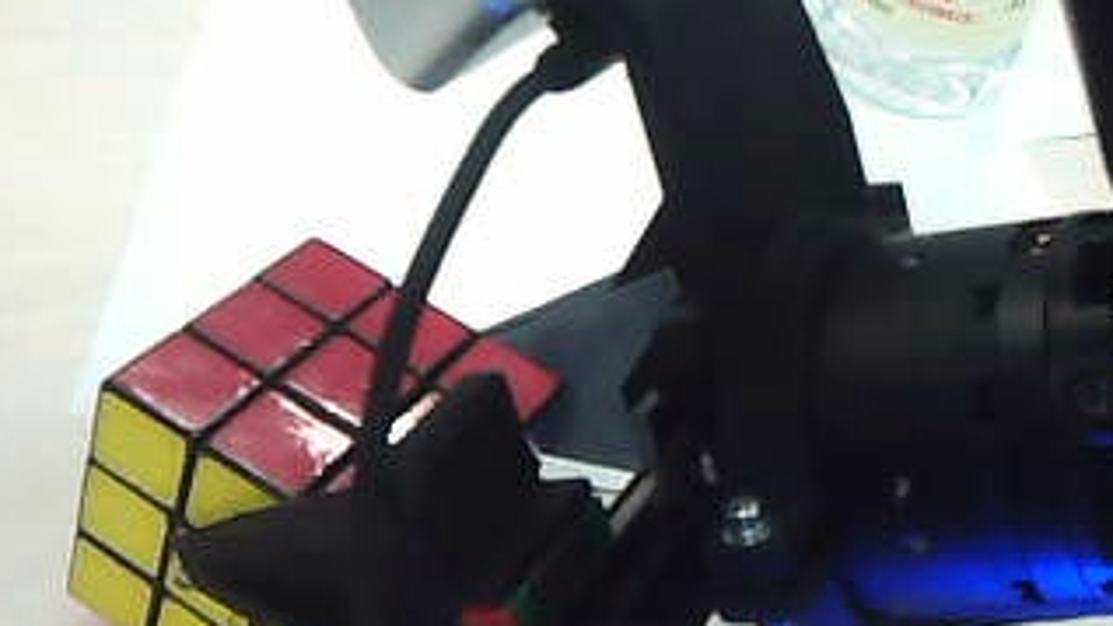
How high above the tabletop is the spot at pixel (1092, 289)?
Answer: Its height is 14.7 cm.
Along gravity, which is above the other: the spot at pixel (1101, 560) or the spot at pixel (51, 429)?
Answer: It's the spot at pixel (1101, 560).
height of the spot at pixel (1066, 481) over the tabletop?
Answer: Its height is 13.0 cm.
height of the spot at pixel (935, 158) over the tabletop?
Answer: Its height is 0.0 cm.
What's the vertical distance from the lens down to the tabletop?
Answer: It's 27.8 cm up.
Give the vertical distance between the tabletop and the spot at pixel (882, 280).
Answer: Its height is 13.1 cm.
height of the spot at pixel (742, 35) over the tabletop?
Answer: Its height is 14.8 cm.
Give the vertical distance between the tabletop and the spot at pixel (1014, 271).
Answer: Its height is 14.2 cm.
